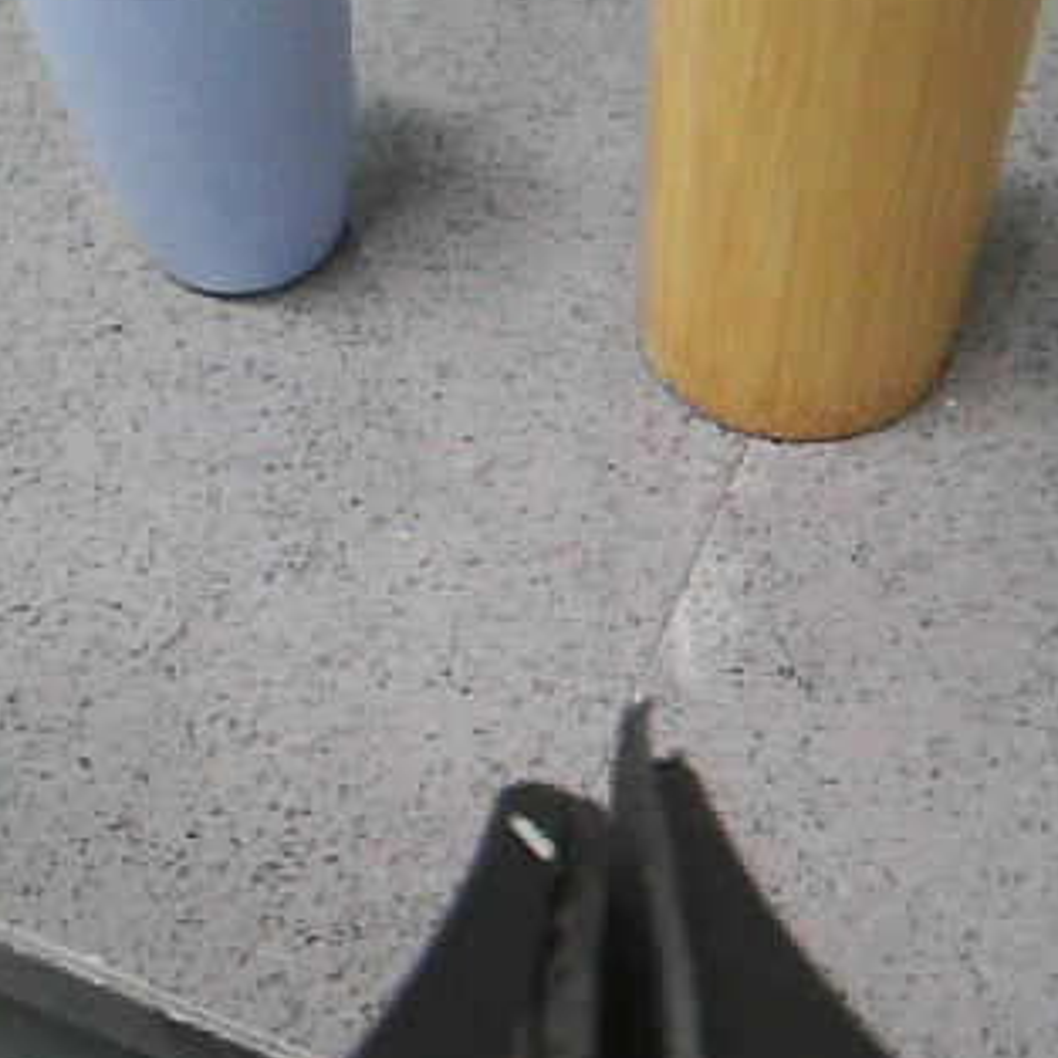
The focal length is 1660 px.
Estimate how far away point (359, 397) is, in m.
0.420
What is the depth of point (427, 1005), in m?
0.084
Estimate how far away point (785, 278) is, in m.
0.367
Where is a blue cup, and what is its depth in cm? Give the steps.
Position in the image: (201, 79)
Endpoints: (44, 58), (350, 30)
Size in the image = sqrt((350 - 44)^2 + (58 - 30)^2) = 307 px
Actual size: about 7.0 cm
Depth = focal length * actual size / size in the image = 1660 * 7.0 / 307 = 37.9 cm
